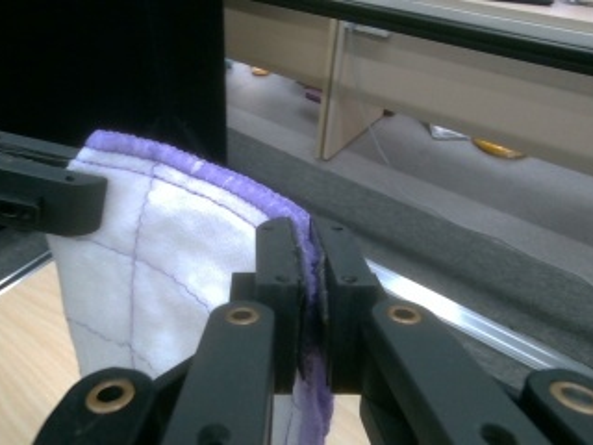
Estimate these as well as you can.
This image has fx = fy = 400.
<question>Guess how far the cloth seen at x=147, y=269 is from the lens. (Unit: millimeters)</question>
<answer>131 millimeters</answer>
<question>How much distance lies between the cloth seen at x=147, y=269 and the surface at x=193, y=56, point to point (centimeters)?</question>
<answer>127.6 centimeters</answer>
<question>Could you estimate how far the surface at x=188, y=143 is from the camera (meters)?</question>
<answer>1.530 meters</answer>
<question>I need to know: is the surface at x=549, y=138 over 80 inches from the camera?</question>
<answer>no</answer>
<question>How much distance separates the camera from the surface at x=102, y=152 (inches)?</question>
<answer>5.3 inches</answer>
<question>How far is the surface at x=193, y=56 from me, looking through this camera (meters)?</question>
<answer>1.252 meters</answer>
